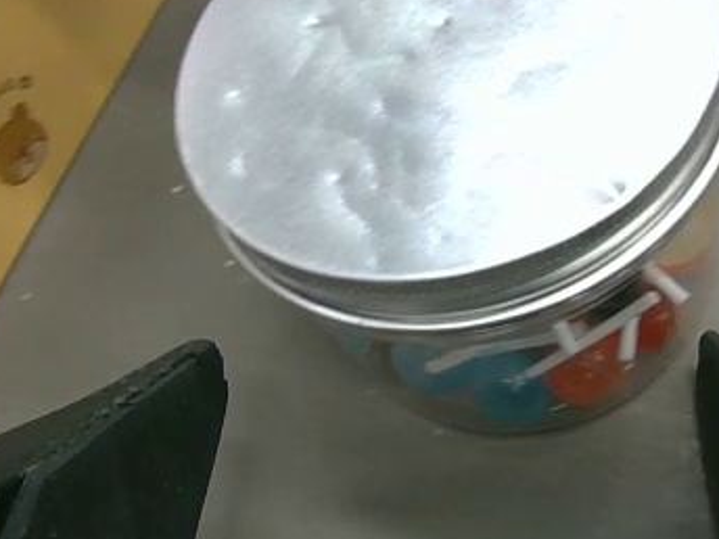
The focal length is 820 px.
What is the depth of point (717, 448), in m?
0.137
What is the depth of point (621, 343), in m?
0.127
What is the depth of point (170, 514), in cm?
12.2
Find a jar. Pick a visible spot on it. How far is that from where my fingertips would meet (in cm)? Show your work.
Where the fingertips would meet: pixel (457, 359), depth ≈ 14.9 cm
Jar: pixel (462, 86), depth ≈ 10.9 cm
Ahead = object depth - fingertip depth = 10.9 - 14.9 = -4.0 cm
Right of the fingertips ≈ 0.1 cm
Down from the fingertips ≈ -4.1 cm
Total distance = √(ahead² + right² + down²) = √((-4.0)² + 0.1² + (-4.1)²) = 5.7 cm
